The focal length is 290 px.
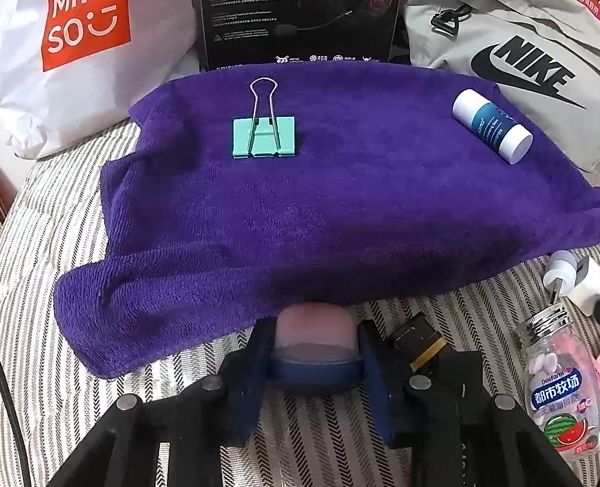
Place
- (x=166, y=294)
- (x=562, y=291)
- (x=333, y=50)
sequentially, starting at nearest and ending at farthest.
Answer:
(x=166, y=294) < (x=562, y=291) < (x=333, y=50)

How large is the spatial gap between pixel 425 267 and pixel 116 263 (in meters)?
0.120

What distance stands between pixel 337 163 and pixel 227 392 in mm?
152

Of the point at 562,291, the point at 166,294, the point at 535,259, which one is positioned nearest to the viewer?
the point at 166,294

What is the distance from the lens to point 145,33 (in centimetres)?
17.1

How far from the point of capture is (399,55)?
1.049 ft

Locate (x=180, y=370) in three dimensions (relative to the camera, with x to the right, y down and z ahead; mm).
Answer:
(-54, 56, 112)

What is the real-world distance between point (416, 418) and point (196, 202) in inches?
5.87

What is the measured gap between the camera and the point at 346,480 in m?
0.085

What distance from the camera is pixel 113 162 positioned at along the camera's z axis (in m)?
0.132

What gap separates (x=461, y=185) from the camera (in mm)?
176

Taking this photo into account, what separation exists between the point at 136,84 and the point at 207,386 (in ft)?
0.853

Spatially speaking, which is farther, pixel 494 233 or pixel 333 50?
pixel 333 50

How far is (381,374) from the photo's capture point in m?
0.078

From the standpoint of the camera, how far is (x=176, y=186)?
0.512 ft

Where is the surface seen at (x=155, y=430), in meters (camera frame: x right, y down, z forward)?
(-0.041, 0.052, 0.062)

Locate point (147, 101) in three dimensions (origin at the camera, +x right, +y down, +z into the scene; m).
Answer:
(-0.123, -0.114, 0.189)

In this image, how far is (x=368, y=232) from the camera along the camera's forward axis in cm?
15.0

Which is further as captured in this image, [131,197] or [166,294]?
[131,197]

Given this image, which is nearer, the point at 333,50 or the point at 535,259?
the point at 535,259

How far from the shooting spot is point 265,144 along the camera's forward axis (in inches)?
7.15

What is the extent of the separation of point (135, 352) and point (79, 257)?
9.2 cm

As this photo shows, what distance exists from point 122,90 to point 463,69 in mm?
353
